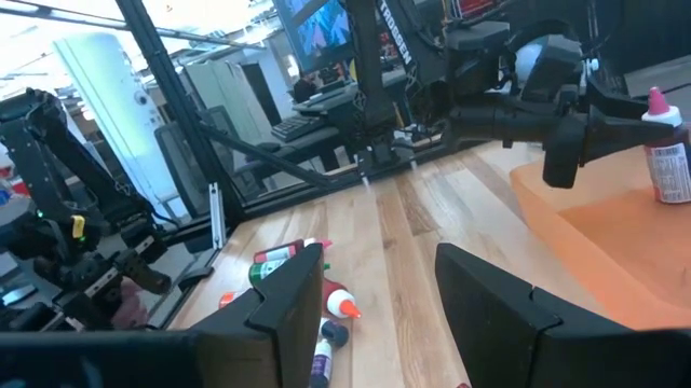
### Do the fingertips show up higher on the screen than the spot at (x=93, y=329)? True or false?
True.

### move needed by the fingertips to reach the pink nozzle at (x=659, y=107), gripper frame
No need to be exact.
29 cm right, 2 cm up, 26 cm forward.

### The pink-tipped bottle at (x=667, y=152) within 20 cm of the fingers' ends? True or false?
False.

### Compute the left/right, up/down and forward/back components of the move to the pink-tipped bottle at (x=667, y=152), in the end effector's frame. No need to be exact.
30 cm right, 2 cm down, 24 cm forward.

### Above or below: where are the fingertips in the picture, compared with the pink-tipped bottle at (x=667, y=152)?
Below.

